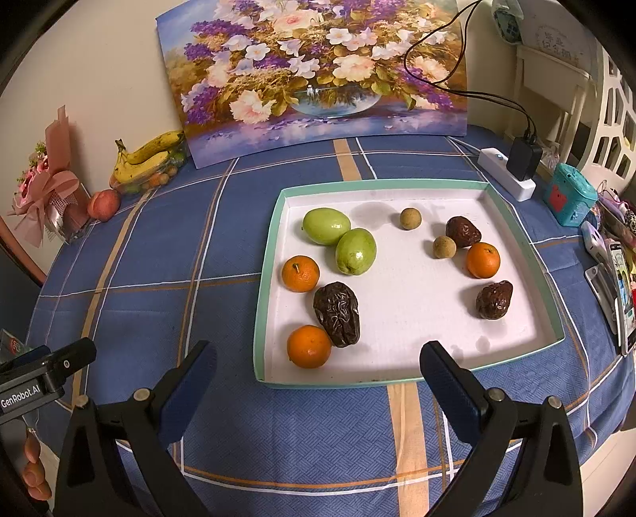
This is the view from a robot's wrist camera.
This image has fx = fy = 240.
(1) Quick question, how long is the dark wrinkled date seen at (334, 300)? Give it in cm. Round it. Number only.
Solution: 5
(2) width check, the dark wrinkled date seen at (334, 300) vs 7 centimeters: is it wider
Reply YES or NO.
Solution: NO
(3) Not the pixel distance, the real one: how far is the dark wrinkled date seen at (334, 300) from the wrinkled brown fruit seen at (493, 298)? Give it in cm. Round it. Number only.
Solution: 14
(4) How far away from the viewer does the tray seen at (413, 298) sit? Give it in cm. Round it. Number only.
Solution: 22
